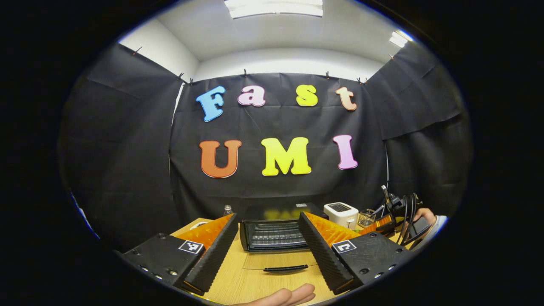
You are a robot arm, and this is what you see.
Taking depth into account, the spot at (x=219, y=78) and the spot at (x=171, y=202) are 1277 mm apart.
Looking at the spot at (x=171, y=202) and the spot at (x=219, y=78), the one further back is the spot at (x=219, y=78).
Of the spot at (x=243, y=234) and the spot at (x=261, y=177), the camera is farther from the spot at (x=261, y=177).
Measured from the camera, the spot at (x=244, y=205) is 850 mm away.
Along the camera's viewing axis, the spot at (x=171, y=139) is 842 mm out.
The camera sees the spot at (x=225, y=168) at a depth of 896 mm.
The Euclidean distance from the spot at (x=243, y=234) to the spot at (x=261, y=177) measures 512 mm.
